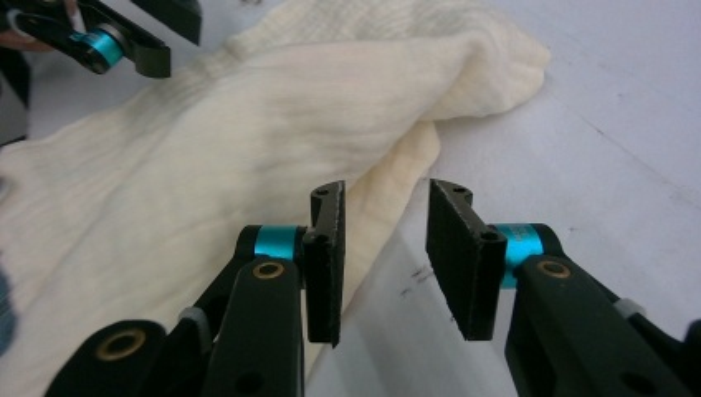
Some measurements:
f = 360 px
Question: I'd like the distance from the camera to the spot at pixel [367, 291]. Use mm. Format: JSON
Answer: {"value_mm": 136}

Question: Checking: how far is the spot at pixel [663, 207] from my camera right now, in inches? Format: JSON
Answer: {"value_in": 5.2}

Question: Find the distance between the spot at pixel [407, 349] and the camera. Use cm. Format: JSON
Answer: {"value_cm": 12.3}

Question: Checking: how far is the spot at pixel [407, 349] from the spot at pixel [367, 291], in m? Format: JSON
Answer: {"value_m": 0.025}

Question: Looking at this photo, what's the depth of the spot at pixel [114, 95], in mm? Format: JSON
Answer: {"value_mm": 233}

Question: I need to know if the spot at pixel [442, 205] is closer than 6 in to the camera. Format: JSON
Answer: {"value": true}

